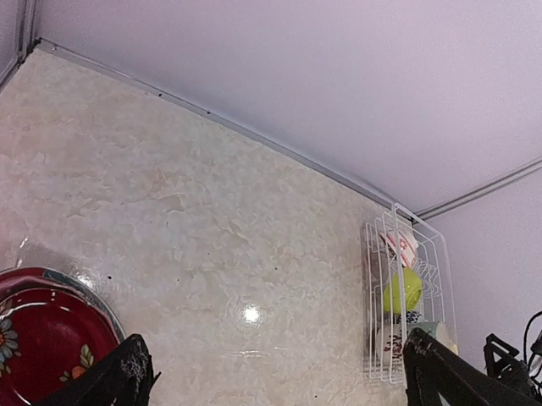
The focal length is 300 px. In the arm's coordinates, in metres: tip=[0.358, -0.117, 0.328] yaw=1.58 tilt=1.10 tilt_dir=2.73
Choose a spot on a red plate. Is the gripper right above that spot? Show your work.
Red plate: pixel (53, 336)
Where the gripper would land: (119, 342)
Gap right in the picture ~ -0.082 m
Gap up in the picture ~ -0.006 m
Picture right, in the arm's axes = (cos(yaw), sin(yaw)) = (cos(1.58), sin(1.58)) = (-0.009, 1.000)
Picture up, in the arm's axes = (-sin(yaw), cos(yaw)) = (-1.000, -0.009)
Move = gap right * picture right + gap up * picture up = -0.082 * (-0.009, 1.000) + (-0.006) * (-1.000, -0.009) = (0.007, -0.082) m
Target = tip + move = (0.358, -0.117) + (0.007, -0.082) = (0.365, -0.199) m
Distance to move = sqrt(0.007**2 + (-0.082)**2) = 0.082 m
Lined up (within 0.02 m)? 0.082 >= 0.02, so no
